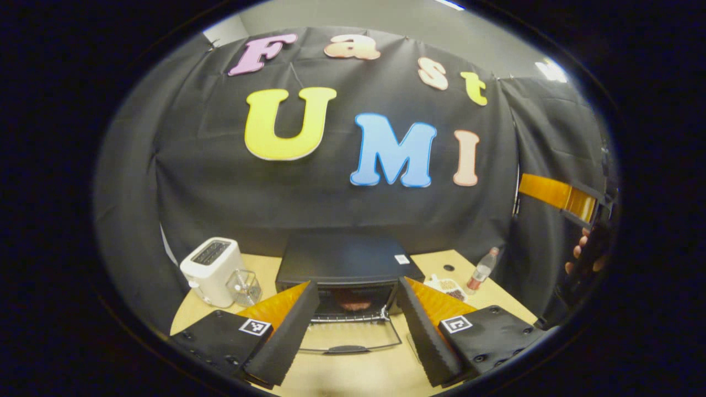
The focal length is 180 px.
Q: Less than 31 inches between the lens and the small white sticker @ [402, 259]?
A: yep
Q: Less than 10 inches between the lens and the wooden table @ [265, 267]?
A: nope
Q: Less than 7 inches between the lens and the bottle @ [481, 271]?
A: nope
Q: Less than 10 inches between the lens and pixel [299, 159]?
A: nope
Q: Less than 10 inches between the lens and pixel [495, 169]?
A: nope
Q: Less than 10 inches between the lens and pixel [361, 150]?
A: nope
